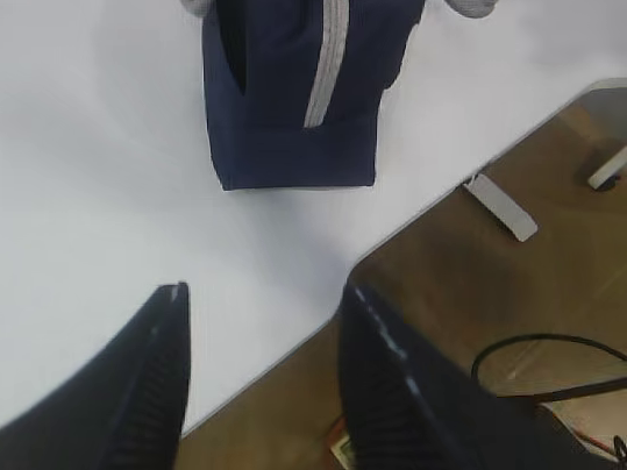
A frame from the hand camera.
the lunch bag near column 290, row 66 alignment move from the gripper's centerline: 18 millimeters to the right, 6 millimeters up.
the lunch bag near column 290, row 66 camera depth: 365 millimeters.
